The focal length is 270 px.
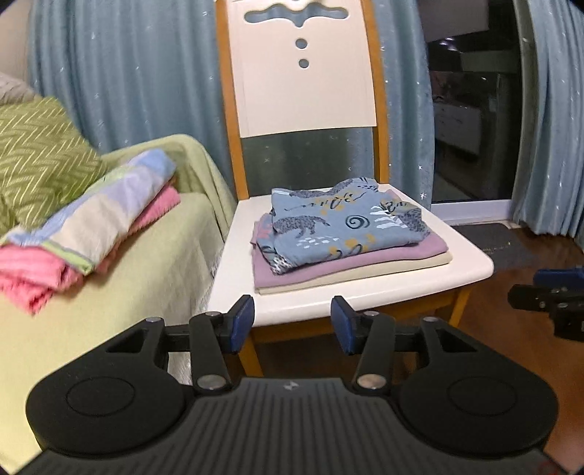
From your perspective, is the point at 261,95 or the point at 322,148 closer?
the point at 261,95

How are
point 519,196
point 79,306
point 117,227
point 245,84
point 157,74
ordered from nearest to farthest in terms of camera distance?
point 79,306 → point 117,227 → point 245,84 → point 157,74 → point 519,196

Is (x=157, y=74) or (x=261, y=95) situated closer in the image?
(x=261, y=95)

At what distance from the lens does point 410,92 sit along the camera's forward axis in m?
0.692

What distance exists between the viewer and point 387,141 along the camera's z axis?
557mm

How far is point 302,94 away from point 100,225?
0.462 meters

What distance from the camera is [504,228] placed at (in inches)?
42.43

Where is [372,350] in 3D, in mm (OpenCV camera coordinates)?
(24, 32, 74)

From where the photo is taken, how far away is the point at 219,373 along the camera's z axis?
0.064 m

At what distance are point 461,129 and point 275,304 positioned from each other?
1.256m

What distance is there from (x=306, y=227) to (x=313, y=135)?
21.30 inches

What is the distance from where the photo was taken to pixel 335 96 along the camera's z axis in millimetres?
526

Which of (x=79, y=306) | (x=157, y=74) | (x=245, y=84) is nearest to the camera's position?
(x=79, y=306)

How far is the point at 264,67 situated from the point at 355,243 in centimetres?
43.6

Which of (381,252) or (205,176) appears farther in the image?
(205,176)

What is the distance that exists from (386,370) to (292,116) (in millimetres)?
573

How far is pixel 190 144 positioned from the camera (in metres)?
0.668

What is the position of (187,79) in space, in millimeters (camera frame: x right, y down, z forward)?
(-311, -480, 665)

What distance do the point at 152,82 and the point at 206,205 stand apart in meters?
0.486

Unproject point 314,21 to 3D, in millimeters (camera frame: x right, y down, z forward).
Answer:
(47, -468, 441)

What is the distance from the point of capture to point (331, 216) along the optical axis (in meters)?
0.339

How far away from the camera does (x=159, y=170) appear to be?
1.767ft

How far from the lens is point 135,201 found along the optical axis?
0.431m
